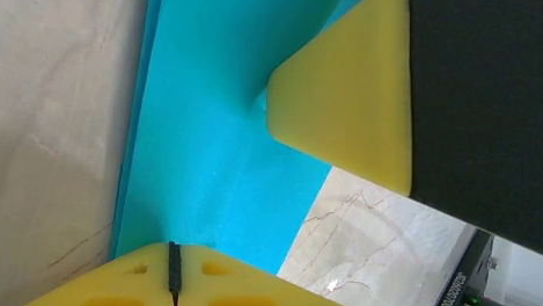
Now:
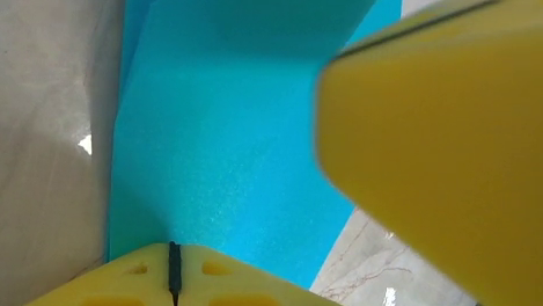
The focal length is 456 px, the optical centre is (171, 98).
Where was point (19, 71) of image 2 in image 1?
[45, 23]
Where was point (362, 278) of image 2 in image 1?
[328, 288]
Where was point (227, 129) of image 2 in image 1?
[224, 112]
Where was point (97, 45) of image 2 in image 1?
[117, 12]
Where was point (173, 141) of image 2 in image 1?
[176, 117]
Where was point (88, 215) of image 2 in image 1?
[93, 183]
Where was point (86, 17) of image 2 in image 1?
out of view
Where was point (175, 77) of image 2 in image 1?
[184, 52]
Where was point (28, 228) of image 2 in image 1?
[37, 189]
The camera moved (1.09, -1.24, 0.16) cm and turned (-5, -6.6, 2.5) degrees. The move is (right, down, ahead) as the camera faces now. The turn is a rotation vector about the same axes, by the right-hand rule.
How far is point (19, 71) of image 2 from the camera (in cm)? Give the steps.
In image 1: (45, 23)
Lens distortion: small
With the camera's turn undone = (45, 23) rotated by (5, 6.6, -2.5) degrees = (94, -12)
Parallax in y = -12 - 71 = -83 px
Pixels from centre = -12 - 98 = -110 px
Depth = (focal length * move down - pixels from centre * move ahead) / parallax = (456 * (-1.24) - (-110) * 0.16) / (-83) = (-565.44 - (-17.6)) / (-83) = -547.84 / (-83) = 6.6 cm
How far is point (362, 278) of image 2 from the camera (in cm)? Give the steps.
In image 1: (328, 288)
Lens distortion: small
With the camera's turn undone = (328, 288) rotated by (5, 6.6, -2.5) degrees = (391, 243)
Parallax in y = 243 - 278 = -35 px
Pixels from centre = 243 - 98 = 145 px
Depth = (focal length * move down - pixels from centre * move ahead) / parallax = (456 * (-1.24) - 145 * 0.16) / (-35) = (-565.44 - 23.2) / (-35) = -588.64 / (-35) = 16.8 cm
